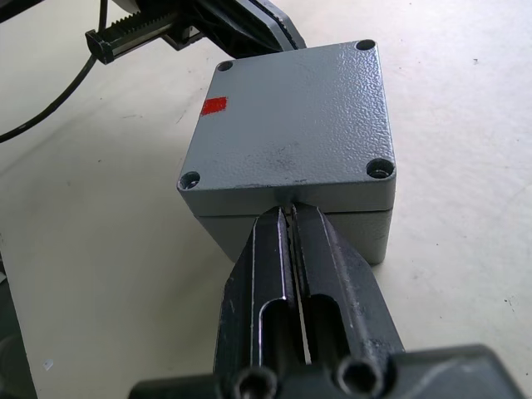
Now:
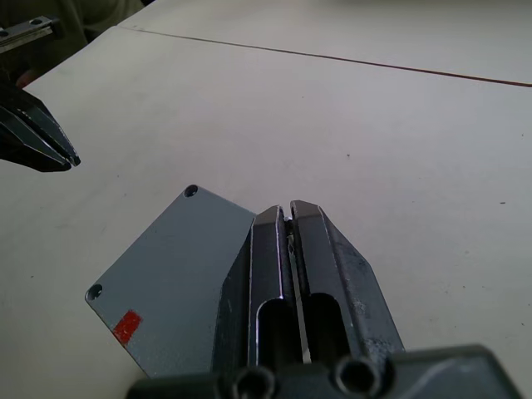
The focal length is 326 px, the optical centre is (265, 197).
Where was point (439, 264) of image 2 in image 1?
out of view
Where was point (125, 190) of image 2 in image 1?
hidden
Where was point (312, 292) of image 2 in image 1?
on the gripper
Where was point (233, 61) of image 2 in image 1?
out of view
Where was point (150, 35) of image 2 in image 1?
out of view
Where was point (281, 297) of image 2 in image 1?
on the gripper
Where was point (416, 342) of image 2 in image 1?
out of view
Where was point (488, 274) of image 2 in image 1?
out of view
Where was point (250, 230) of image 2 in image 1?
on the gripper
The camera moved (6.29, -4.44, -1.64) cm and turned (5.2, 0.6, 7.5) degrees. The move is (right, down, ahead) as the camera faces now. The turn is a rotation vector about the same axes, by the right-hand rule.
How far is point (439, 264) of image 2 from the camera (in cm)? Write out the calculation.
In image 1: out of view, so can't triangulate
Estimated depth: about 15.7 cm
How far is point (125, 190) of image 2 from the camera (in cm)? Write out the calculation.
In image 1: hidden, so can't triangulate
Estimated depth: about 25.5 cm
